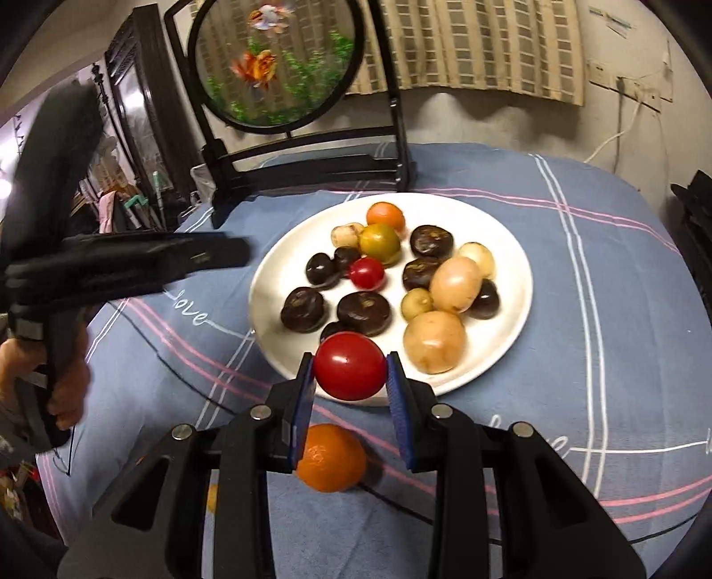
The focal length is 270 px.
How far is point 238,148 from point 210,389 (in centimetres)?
137.1

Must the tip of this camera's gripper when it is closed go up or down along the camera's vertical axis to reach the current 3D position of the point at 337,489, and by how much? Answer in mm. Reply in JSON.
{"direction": "down", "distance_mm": 78}

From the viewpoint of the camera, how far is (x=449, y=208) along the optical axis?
0.929 feet

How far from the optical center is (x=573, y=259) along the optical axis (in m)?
0.211

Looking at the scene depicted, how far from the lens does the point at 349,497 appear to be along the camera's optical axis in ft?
0.458

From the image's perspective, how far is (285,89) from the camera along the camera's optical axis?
12.08 inches

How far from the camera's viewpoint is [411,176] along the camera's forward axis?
1.221ft

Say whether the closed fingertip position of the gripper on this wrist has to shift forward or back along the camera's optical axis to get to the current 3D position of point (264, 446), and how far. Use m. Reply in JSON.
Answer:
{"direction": "back", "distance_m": 0.065}

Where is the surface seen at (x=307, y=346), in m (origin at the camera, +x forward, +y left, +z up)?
(0.223, 0.038, -0.046)

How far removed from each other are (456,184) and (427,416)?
359 millimetres

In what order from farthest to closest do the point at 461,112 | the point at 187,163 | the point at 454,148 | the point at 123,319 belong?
1. the point at 187,163
2. the point at 461,112
3. the point at 454,148
4. the point at 123,319

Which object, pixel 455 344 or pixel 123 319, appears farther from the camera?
pixel 123 319

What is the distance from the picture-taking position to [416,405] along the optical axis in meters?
0.080

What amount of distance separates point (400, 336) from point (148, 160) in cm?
182.7

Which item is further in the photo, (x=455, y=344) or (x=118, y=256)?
(x=455, y=344)

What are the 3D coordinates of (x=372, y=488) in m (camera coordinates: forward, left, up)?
(0.141, -0.012, -0.126)

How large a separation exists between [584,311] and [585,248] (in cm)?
9.0

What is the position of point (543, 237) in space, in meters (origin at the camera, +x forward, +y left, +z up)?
(0.241, -0.207, 0.058)

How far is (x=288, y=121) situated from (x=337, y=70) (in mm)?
111

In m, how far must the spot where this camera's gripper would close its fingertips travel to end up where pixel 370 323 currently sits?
0.080

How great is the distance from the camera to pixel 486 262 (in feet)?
0.686

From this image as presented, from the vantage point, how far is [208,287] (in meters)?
0.318

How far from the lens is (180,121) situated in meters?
1.076

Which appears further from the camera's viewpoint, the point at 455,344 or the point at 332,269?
the point at 332,269

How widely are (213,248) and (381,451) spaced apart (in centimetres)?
16.1

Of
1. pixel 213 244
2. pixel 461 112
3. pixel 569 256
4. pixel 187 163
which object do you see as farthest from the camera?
pixel 187 163

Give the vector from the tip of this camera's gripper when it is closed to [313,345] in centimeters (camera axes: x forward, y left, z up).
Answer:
(9.3, 3.4, -0.9)
